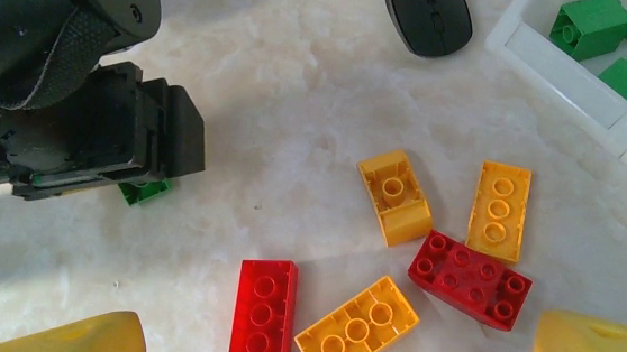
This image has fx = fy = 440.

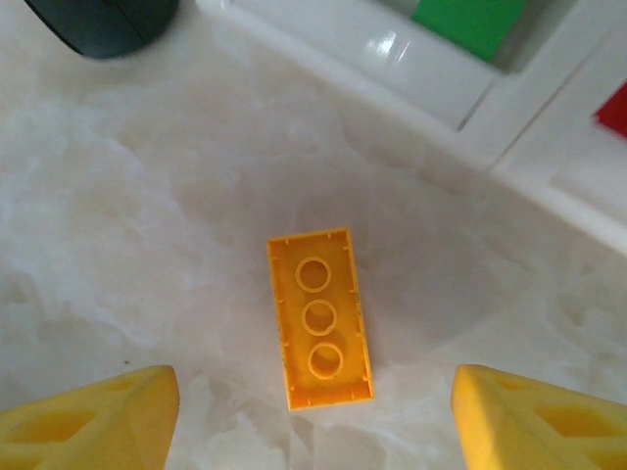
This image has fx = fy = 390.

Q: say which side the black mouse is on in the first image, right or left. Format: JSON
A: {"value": "right"}
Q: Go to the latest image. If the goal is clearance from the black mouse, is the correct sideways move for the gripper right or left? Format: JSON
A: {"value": "right"}
